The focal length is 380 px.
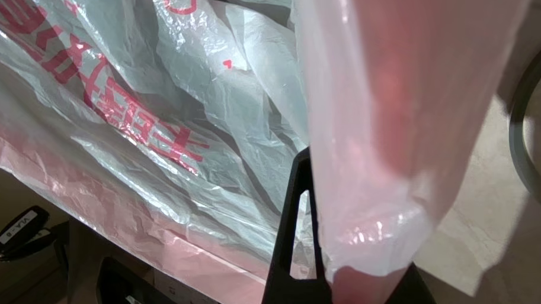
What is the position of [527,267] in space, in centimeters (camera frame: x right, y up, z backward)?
(31.6, -14.2, -44.1)

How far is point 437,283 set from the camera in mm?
527

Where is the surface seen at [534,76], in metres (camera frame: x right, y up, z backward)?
(0.252, 0.072, -0.351)

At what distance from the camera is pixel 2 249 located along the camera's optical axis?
398 millimetres

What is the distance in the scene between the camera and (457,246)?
48.3 cm

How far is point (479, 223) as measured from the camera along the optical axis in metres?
0.451

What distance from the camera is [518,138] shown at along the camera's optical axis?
0.383 meters

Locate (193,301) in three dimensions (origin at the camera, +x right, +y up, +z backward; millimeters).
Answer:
(-84, -163, -410)

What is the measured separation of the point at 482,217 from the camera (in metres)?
0.444

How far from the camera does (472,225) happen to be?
0.456 metres

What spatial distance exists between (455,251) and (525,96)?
22.5 centimetres

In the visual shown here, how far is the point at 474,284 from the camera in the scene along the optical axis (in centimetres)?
49.5

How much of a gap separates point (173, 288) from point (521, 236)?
1.340 feet

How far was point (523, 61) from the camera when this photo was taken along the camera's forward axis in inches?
13.83
